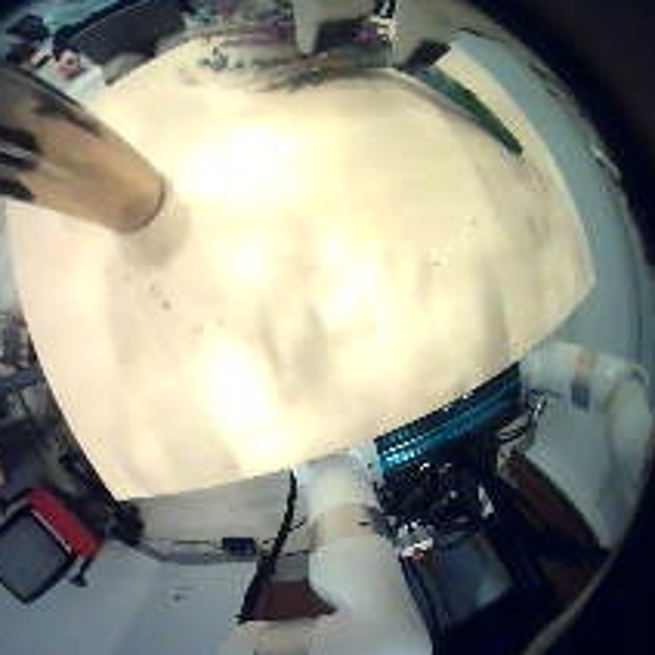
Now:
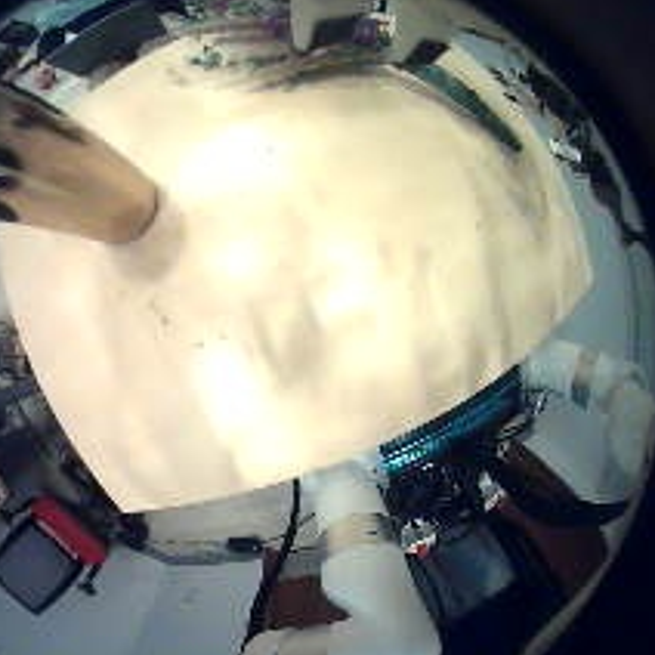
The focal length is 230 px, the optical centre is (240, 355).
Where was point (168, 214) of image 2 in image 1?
[173, 206]
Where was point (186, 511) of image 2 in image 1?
[184, 509]
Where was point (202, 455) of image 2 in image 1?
[198, 443]
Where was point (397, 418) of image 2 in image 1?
[393, 412]
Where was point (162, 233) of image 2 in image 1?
[166, 223]
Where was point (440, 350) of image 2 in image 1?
[438, 347]
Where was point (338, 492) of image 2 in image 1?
[331, 483]
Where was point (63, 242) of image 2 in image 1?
[72, 230]
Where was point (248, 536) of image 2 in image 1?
[243, 536]
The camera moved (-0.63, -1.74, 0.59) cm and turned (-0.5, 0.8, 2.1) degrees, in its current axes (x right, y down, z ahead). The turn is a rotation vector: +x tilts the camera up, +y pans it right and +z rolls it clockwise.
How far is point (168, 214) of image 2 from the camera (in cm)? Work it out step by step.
Match in image 1: (173, 206)
Lens distortion: too large to triangulate
Depth by eye ≈ 25.1 cm
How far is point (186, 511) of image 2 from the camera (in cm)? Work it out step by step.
Match in image 1: (184, 509)
Lens distortion: too large to triangulate
Depth by eye ≈ 123.4 cm
